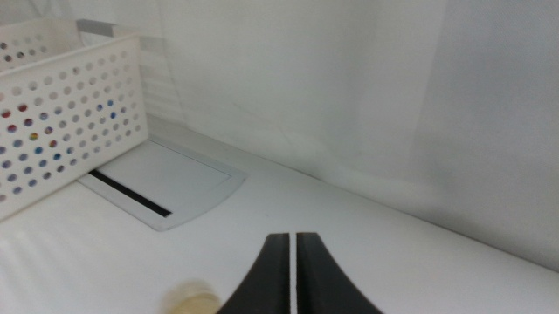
distance from camera to the grey plate at [167, 184]?
A) 185.3 cm B) 23.0 cm C) 46.1 cm D) 92.4 cm
C) 46.1 cm
What is the depth value of the dustbin at [61, 114]?
A) 42.1 cm B) 70.7 cm
A) 42.1 cm
How far off is the spot at pixel [356, 262] from whoever took this picture?
A) 119.1 cm B) 64.7 cm C) 35.2 cm
C) 35.2 cm
does the spot at pixel [370, 101] sit further than 60 cm away from the lens
A) No B) Yes
A) No
How far away does the spot at pixel [70, 235] sit from the point where this was shot?
A) 63.2 cm B) 24.1 cm C) 14.8 cm D) 39.0 cm
D) 39.0 cm
Let me check the distance from the dustbin at [61, 114] to the grey plate at [167, 184].
A) 13.3 cm B) 25.3 cm
A) 13.3 cm
